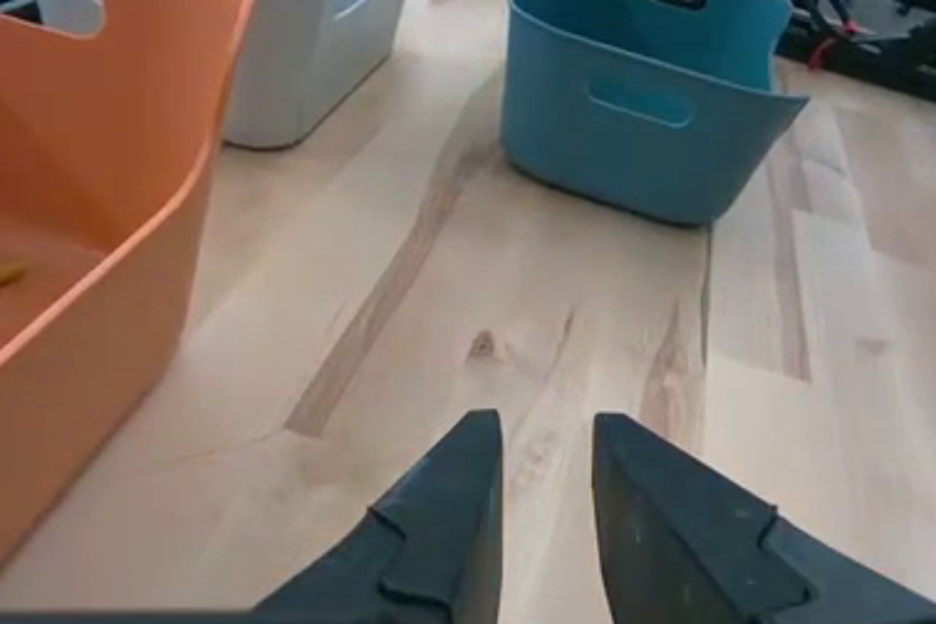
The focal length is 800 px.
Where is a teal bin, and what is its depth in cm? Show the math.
Location: (650, 115)
Endpoints: (509, 43), (787, 125)
Apparent size = √((787 − 509)² + (125 − 43)²) = 290 px
Actual size ≈ 12.8 cm
Distance = focal length × actual size / apparent size = 800 × 12.8 / 290 = 35.3 cm
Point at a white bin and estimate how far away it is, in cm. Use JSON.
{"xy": [325, 63], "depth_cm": 37.7}
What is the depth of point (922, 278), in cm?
40.5
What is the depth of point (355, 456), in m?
0.245
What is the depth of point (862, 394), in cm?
32.0
